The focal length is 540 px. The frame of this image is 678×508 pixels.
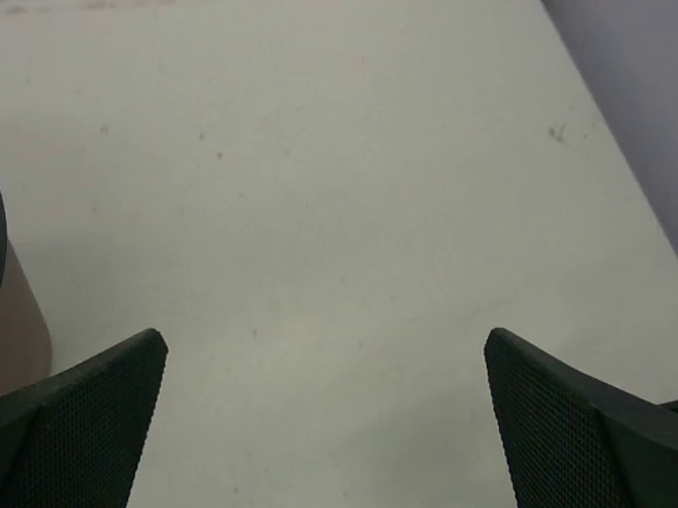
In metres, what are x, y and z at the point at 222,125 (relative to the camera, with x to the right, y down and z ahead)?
(-0.118, -0.130, 0.553)

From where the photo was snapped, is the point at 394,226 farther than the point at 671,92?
No

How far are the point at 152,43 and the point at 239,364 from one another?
1.127 ft

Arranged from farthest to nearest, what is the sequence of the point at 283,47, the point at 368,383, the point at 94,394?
the point at 283,47 > the point at 368,383 > the point at 94,394

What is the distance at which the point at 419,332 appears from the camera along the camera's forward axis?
536 mm

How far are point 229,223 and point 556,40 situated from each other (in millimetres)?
560

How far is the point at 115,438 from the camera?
117 mm

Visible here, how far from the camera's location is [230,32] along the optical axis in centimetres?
59.9

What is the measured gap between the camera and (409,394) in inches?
20.02

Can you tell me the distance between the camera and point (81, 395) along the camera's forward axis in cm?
10.3

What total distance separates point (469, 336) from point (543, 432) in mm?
455

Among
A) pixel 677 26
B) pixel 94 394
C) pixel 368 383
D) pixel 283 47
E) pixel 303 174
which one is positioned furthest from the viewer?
pixel 677 26

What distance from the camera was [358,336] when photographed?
1.687 ft

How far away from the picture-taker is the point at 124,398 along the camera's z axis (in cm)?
12.2

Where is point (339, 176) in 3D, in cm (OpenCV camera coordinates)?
(0.1, -8.1, 57.4)

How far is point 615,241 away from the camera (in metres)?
0.67

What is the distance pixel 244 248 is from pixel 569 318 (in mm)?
371

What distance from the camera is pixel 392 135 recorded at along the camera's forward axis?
617mm

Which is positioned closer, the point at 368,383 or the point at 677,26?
the point at 368,383

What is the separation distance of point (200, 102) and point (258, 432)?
0.33m

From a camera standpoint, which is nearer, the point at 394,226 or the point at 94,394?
the point at 94,394

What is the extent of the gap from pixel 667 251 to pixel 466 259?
12.12 inches

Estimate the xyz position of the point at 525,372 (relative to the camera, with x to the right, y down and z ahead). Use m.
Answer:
(0.043, 0.027, 0.120)
